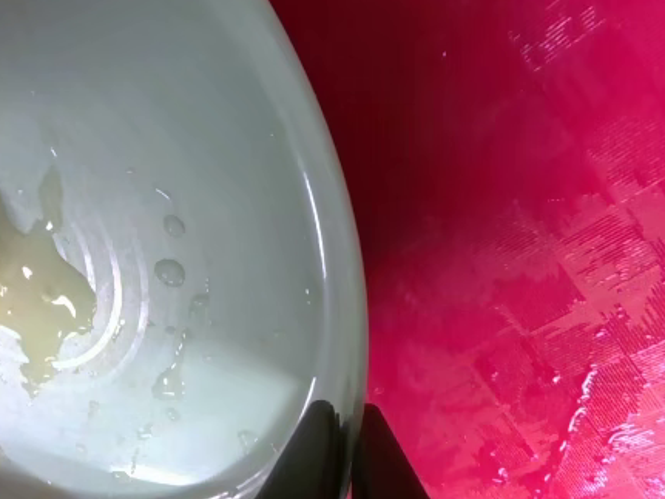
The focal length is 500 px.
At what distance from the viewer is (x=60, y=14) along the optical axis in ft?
0.310

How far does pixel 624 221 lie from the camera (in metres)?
0.080

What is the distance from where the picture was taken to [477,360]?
0.317 feet

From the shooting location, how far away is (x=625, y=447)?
9.4 centimetres

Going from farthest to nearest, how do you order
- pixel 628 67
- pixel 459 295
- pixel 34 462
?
pixel 34 462 > pixel 459 295 > pixel 628 67

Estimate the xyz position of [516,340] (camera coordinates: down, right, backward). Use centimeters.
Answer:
(1.7, 3.4, -9.3)

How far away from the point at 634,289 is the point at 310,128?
0.203ft

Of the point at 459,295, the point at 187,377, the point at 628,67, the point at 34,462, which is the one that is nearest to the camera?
the point at 628,67

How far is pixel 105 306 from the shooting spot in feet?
0.383

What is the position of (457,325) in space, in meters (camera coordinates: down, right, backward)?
(0.014, 0.024, -0.095)

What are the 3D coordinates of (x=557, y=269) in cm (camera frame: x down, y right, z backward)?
(0.3, 3.9, -8.6)

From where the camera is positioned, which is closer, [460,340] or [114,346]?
[460,340]

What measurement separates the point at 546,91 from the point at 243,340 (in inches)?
2.98

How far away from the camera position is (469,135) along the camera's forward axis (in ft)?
0.271

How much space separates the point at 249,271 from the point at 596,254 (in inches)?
2.52

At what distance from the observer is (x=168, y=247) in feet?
0.347

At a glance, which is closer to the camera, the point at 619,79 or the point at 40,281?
the point at 619,79

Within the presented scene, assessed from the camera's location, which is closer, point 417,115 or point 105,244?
point 417,115

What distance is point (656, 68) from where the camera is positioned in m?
0.071

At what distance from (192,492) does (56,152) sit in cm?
9.2

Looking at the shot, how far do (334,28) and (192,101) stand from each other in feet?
0.097

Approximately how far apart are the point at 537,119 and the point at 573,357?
44 mm

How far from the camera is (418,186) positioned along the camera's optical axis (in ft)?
0.289
